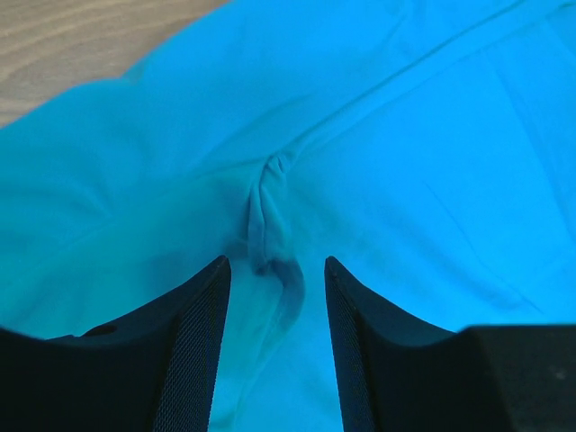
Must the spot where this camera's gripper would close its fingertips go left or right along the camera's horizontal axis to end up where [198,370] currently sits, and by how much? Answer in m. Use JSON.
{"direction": "left", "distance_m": 0.020}

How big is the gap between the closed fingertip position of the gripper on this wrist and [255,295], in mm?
46

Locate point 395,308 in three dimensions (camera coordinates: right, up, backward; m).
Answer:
(0.027, -0.023, -0.091)

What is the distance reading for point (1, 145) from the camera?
0.141 metres

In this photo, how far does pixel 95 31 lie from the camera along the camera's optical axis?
0.145 meters

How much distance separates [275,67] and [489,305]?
0.211m

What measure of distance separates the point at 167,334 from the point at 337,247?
0.133 meters

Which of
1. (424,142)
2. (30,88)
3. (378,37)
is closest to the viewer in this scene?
(30,88)

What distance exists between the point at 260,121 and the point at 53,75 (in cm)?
8.8

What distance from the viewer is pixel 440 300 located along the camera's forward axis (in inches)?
8.99

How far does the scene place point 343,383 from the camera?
0.333 feet

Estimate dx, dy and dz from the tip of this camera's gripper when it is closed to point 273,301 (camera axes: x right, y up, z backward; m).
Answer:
(-0.003, -0.026, -0.043)

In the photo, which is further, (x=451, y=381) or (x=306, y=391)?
(x=306, y=391)

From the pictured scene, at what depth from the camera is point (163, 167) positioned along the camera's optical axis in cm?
16.0

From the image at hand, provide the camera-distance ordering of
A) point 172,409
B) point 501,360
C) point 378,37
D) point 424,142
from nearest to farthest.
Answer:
point 501,360
point 172,409
point 378,37
point 424,142

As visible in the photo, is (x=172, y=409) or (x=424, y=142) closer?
(x=172, y=409)

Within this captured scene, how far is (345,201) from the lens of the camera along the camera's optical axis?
0.192 m

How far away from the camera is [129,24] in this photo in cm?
14.8

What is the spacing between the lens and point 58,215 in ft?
0.501

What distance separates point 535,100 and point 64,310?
283 mm

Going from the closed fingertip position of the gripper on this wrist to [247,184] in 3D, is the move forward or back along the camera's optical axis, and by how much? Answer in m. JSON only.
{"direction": "forward", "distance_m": 0.022}

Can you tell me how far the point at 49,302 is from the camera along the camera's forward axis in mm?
158

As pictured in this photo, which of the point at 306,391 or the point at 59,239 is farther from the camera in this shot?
the point at 306,391

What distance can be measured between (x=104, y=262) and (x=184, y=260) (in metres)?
0.035

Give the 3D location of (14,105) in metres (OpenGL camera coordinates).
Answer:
(-0.113, 0.047, -0.143)

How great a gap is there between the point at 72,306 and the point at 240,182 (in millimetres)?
97

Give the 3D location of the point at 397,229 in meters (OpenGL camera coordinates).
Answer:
(0.063, -0.005, -0.206)
